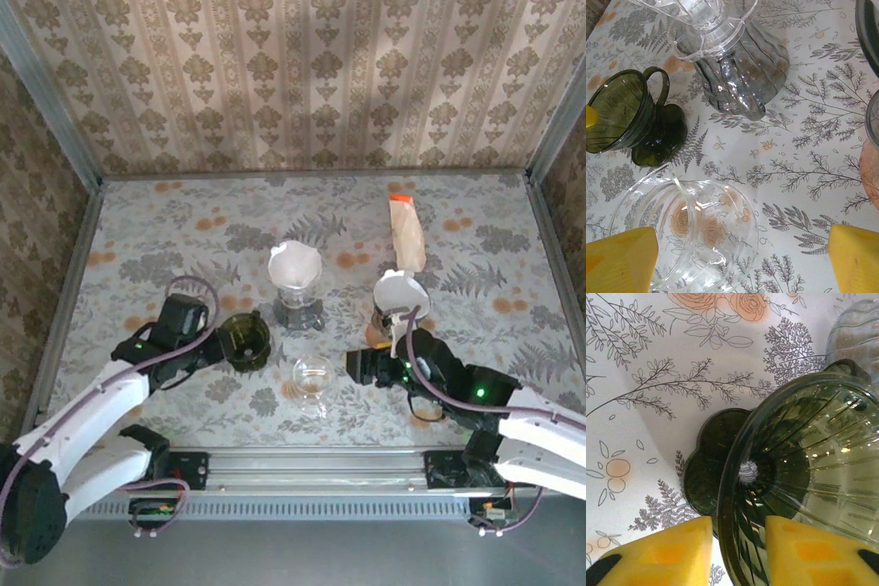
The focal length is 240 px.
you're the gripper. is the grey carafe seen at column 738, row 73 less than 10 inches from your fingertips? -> Yes
